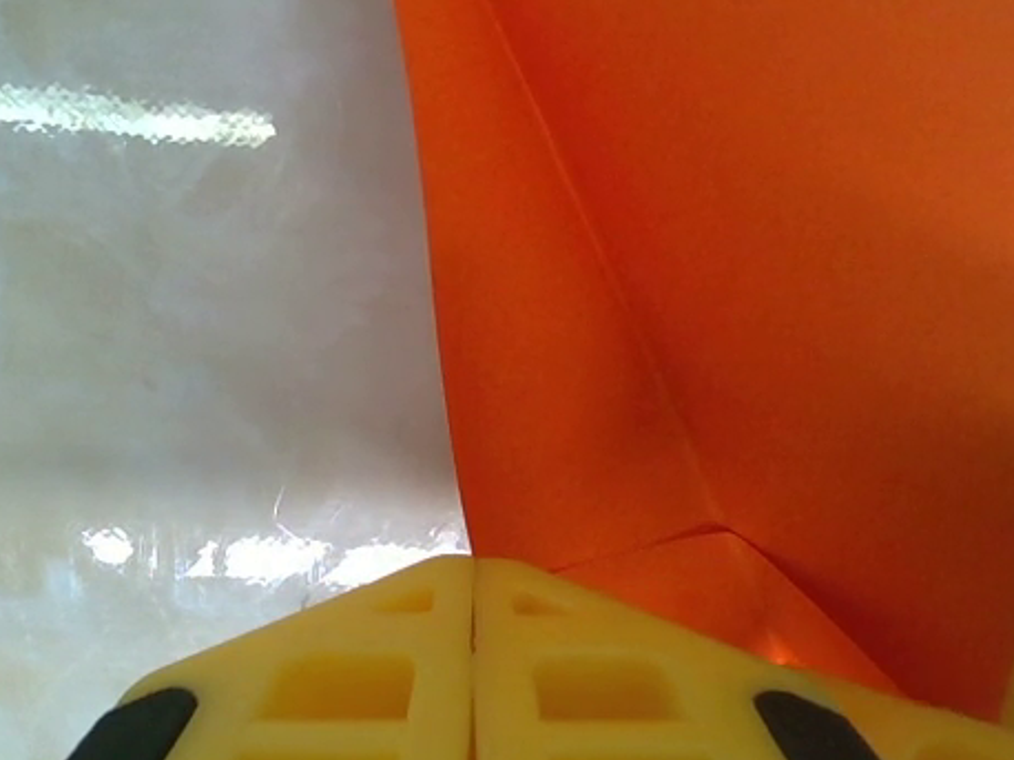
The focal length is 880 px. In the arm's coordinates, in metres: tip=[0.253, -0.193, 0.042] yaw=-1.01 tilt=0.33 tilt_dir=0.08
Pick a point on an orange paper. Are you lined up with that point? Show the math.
Orange paper: pixel (782, 32)
Spot straight below the gripper: (444, 489)
Offset right in the image ≈ 0.031 m
Offset up in the image ≈ 0.060 m
Image right, in the arm's axes = (cos(yaw), sin(yaw)) = (cos(-1.01), sin(-1.01)) = (0.532, -0.847)
Image up, in the arm's axes = (-sin(yaw), cos(yaw)) = (0.847, 0.532)
Move = offset right × image right + offset up × image up = 0.031 × (0.532, -0.847) + 0.060 × (0.847, 0.532) = (0.067, 0.006) m
Target = tip + move = (0.253, -0.193) + (0.067, 0.006) = (0.320, -0.187) m
Distance to move = √(0.067² + 0.006²) = 0.067 m
Lined up (within 0.02 m)? 0.067 ≥ 0.02, so no
